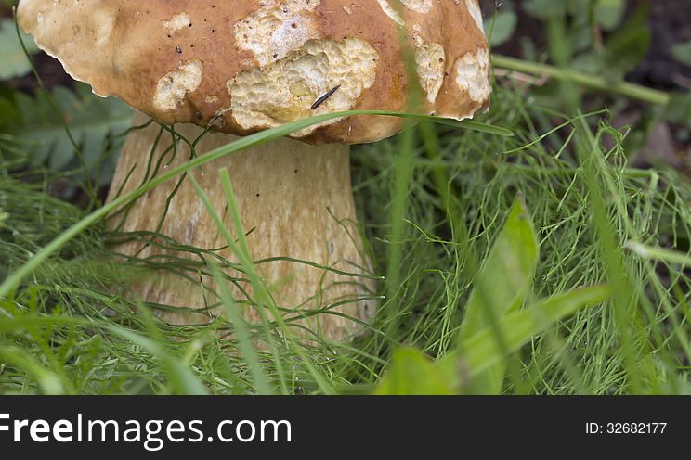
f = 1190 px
Width of the white mushroom stem at pixel [271, 222] greater than 10 centimeters? True or false? false
which is deeper the grass blade at pixel [501, 287] or the white mushroom stem at pixel [271, 222] the white mushroom stem
Before I go further, how long is the white mushroom stem at pixel [271, 222]? around 8.7 centimeters
camera to the mushroom cap at pixel [263, 17] distance pls around 32.9 centimeters
